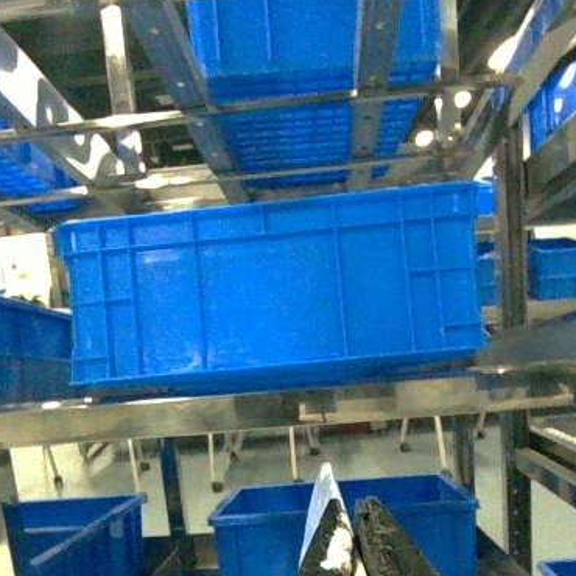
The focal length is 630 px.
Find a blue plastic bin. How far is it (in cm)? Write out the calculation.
Position in the image: (316, 290)
Opposite edges: (73, 316), (473, 275)
Size in pixels = sqrt((473 - 73)**2 + (316 - 275)**2) = 402 px
True size ~ 39.6 cm
Distance = focal length * true size / size in pixels = 630 * 39.6 / 402 = 62.1 cm
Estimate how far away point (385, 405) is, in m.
0.61
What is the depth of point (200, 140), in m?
0.92
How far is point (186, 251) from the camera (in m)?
0.62
